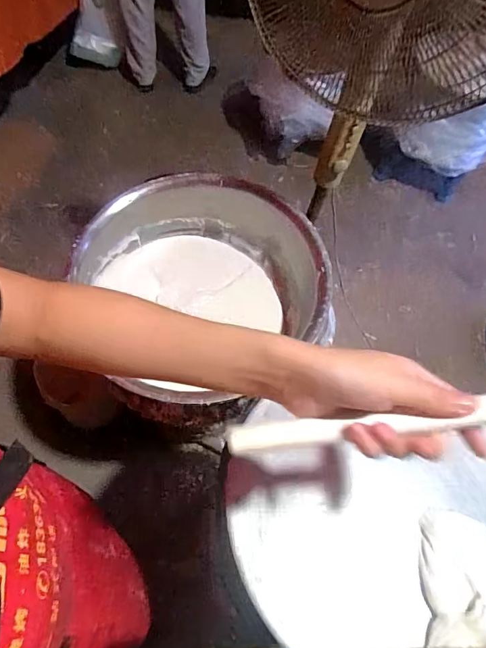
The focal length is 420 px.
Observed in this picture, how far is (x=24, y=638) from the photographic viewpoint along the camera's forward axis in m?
0.345

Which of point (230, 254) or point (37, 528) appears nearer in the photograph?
point (37, 528)

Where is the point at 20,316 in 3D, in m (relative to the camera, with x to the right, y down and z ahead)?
(-0.174, -0.006, 0.310)

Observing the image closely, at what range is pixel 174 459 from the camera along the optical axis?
1.365 metres

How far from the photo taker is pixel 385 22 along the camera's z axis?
0.624 metres

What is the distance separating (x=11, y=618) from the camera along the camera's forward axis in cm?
33.6

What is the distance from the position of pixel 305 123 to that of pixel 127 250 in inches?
44.44

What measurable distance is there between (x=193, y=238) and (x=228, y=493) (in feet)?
2.157

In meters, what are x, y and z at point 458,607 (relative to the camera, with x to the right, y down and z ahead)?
(0.220, 0.292, 0.479)

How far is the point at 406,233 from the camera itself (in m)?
2.081

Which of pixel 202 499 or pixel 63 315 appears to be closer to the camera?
pixel 63 315

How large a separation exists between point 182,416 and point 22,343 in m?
0.574

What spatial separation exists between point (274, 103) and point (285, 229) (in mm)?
1004

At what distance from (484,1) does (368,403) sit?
59.2 centimetres

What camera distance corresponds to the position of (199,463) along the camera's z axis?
4.419ft

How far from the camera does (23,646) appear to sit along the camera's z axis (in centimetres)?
34.6

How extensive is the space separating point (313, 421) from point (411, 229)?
1.983 metres

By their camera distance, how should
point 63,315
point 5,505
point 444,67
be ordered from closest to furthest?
point 63,315 < point 5,505 < point 444,67

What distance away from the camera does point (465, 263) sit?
77.40 inches

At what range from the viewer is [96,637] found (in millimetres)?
513

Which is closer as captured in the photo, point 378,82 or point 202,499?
point 378,82

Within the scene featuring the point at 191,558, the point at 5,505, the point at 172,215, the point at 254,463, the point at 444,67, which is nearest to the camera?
the point at 5,505

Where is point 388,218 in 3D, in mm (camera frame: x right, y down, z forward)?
(686, -514, 2095)
